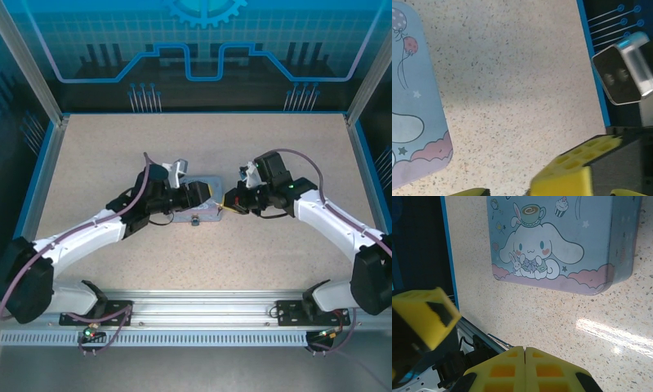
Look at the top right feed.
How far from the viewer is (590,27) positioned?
0.711 metres

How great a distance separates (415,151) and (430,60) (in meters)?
0.071

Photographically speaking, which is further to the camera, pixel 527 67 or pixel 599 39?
pixel 599 39

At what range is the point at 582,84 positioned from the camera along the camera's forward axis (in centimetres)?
58.2

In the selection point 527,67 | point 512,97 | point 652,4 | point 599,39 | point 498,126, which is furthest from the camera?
point 599,39

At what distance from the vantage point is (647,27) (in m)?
0.614

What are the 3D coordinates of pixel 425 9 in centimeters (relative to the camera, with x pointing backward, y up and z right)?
(-30.1, 10.1, -11.0)

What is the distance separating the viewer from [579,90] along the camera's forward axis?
56.8 cm

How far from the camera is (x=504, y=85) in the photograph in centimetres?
37.7

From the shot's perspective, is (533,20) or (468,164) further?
(533,20)

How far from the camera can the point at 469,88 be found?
326mm

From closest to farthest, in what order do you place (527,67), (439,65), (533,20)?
(439,65)
(527,67)
(533,20)

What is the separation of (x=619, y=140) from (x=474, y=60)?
241 mm

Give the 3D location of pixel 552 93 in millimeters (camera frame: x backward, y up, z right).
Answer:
(-473, 8, 57)

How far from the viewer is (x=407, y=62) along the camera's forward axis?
0.620ft

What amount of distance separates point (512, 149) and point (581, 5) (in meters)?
0.503

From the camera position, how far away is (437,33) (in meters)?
0.307

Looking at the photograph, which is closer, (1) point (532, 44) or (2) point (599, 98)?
(1) point (532, 44)

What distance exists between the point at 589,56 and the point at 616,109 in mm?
172

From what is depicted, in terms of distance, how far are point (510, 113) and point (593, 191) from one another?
25.3 centimetres

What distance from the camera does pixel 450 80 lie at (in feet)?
1.003

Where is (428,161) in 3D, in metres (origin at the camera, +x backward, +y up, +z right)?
(-0.185, -0.046, -0.068)

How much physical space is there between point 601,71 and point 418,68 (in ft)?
0.445
